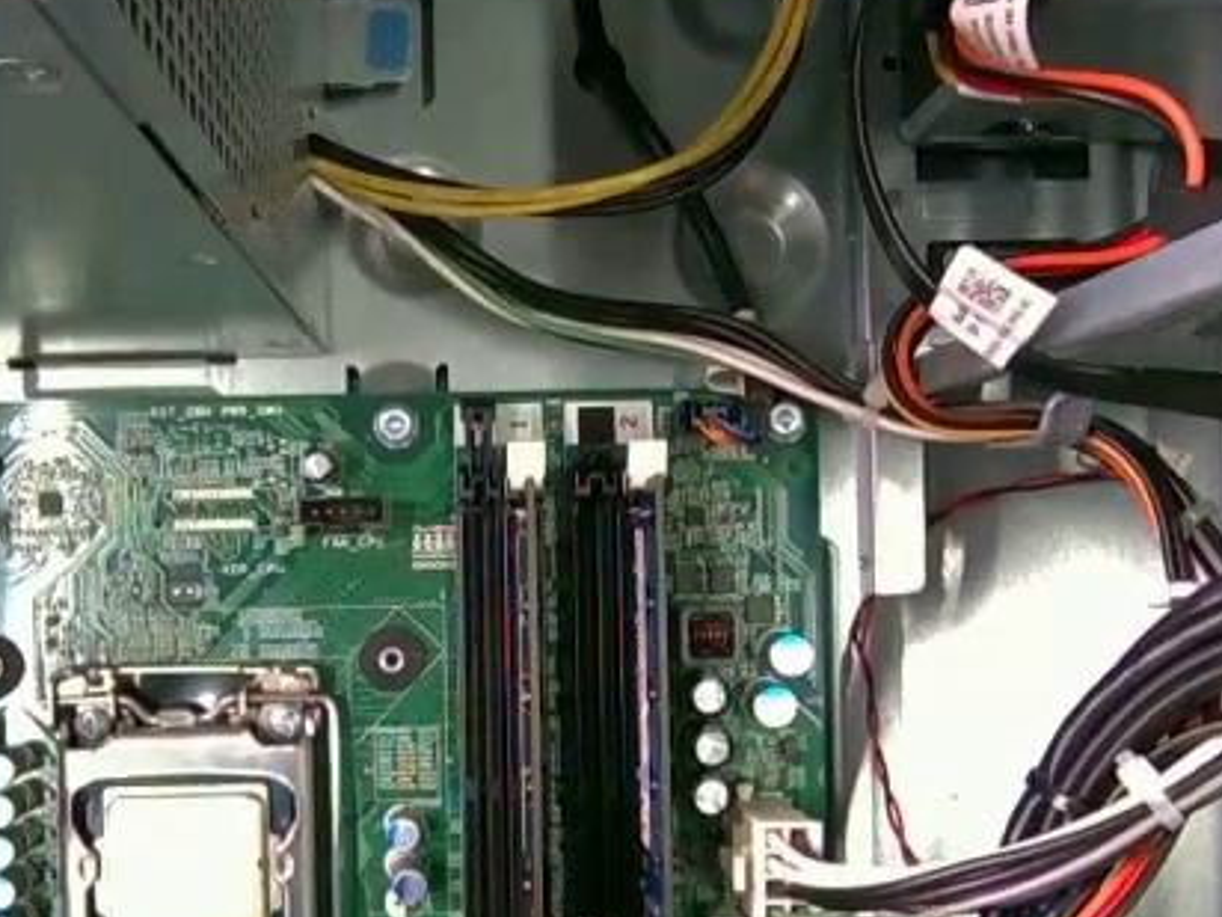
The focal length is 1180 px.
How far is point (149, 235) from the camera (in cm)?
14.2
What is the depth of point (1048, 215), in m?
0.226
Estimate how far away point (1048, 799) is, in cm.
17.7
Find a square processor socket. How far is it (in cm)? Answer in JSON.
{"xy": [182, 894], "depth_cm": 21.4}
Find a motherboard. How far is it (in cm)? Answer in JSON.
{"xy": [51, 776], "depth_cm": 21.8}
